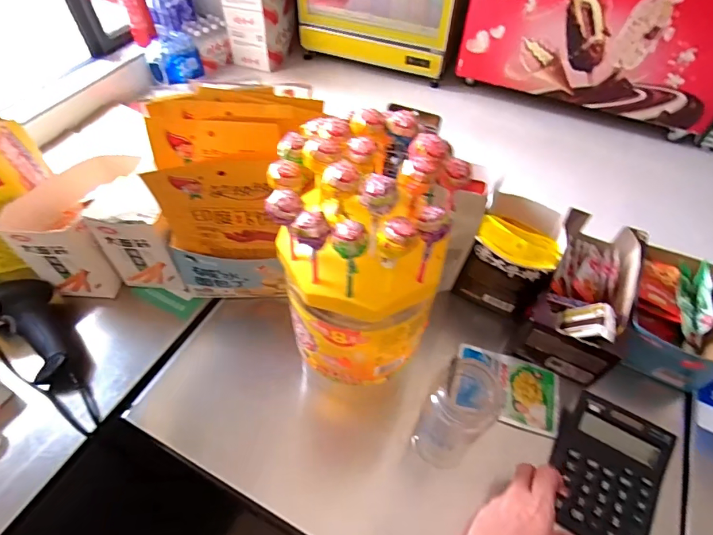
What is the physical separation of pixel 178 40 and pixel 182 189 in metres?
2.166

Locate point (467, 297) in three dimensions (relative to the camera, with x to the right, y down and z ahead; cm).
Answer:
(15.5, 4.2, 59.3)

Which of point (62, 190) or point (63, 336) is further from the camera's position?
point (62, 190)

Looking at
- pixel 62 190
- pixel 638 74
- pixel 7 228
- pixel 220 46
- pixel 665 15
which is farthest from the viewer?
pixel 220 46

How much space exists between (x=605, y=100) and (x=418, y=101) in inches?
38.00

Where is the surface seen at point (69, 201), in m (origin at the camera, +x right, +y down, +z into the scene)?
(-0.384, -0.088, 0.564)

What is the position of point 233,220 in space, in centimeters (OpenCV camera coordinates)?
(-13.1, -5.1, 45.0)

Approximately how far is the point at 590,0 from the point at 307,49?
4.623ft

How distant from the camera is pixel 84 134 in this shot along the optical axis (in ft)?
6.209

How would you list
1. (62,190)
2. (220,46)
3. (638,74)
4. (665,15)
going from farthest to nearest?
(220,46) > (638,74) > (665,15) > (62,190)

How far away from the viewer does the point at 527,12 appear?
199.4cm

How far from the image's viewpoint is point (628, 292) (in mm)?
522

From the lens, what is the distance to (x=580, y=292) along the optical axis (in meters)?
0.556

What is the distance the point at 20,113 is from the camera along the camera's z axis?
179.2cm

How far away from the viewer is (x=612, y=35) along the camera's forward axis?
6.380 ft

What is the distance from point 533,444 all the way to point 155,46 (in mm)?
2372

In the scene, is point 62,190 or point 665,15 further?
point 665,15

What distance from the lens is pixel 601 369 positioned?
48.5 centimetres

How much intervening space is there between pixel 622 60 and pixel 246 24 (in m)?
1.861

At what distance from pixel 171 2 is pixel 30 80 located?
0.766 meters

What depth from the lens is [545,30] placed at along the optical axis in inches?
80.02

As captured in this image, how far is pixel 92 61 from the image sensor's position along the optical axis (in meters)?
2.009

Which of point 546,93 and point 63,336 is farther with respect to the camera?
point 546,93
